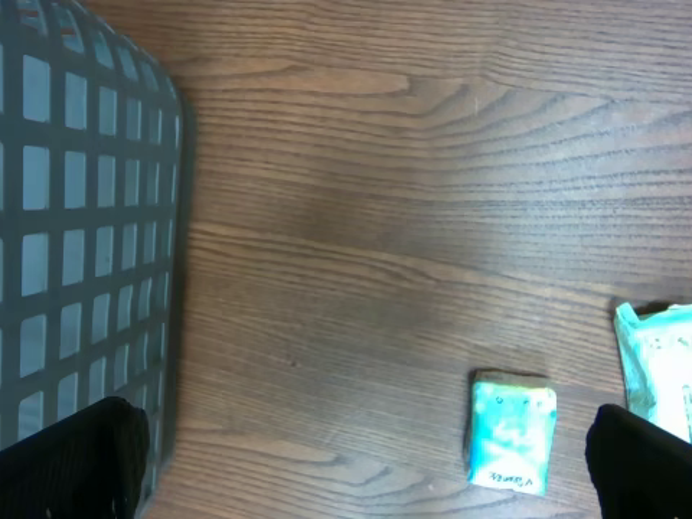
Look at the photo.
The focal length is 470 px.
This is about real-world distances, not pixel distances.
Query: Could you work out the distance between the point at [387, 39] and the point at [541, 221]? A rough figure will do.
Result: around 16 cm
Query: Range to the point at [431, 222]? A rough figure will do.
Result: around 33 cm
Query: The point at [323, 457] and the point at [107, 72]: which one is nearer to the camera?
Result: the point at [107, 72]
Query: Range to the point at [541, 221]? A rough figure will do.
Result: around 31 cm
Query: I'd like the distance from the camera to the point at [537, 392]. A rough figure will do.
Result: around 30 cm
Query: Work out how far the point at [362, 124] is from the camera's viewpoint. A rough figure will do.
Result: around 33 cm
